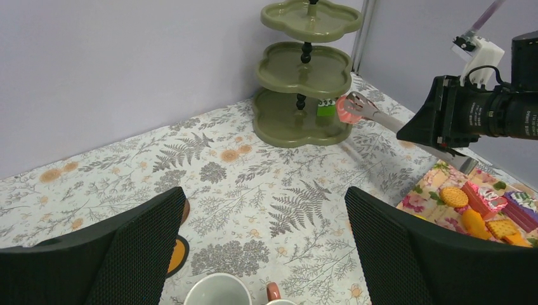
(1) Please estimate how far the floral cloth seen at [254, 171] lies ahead of the gripper tips along its pointing axis. Answer in cm. Roughly is fine.
Solution: 27 cm
(2) Which way must you shift to be aligned with the floral cloth seen at [254, 171]: left or right?
Solution: left
